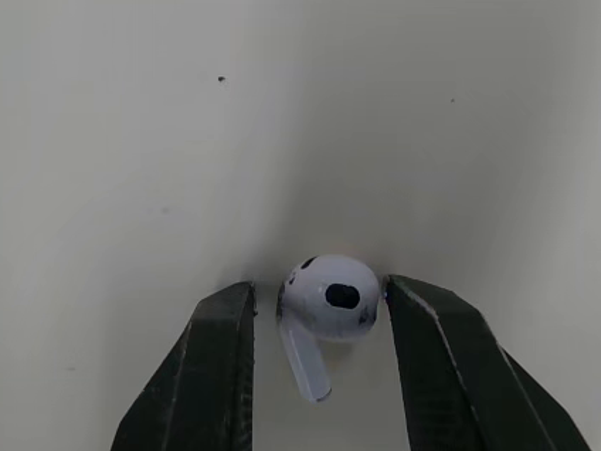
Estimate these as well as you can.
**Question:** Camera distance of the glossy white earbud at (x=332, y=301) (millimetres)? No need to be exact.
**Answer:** 94

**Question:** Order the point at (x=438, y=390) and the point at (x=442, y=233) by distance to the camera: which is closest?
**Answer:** point at (x=438, y=390)

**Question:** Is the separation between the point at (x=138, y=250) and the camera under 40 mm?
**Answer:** nope

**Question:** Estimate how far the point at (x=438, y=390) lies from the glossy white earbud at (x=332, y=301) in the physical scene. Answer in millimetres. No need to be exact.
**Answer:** 26

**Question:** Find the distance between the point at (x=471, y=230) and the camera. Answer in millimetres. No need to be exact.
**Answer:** 99

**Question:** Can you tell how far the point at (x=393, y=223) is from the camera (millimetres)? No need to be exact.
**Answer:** 97

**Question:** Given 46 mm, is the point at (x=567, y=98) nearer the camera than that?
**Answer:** nope

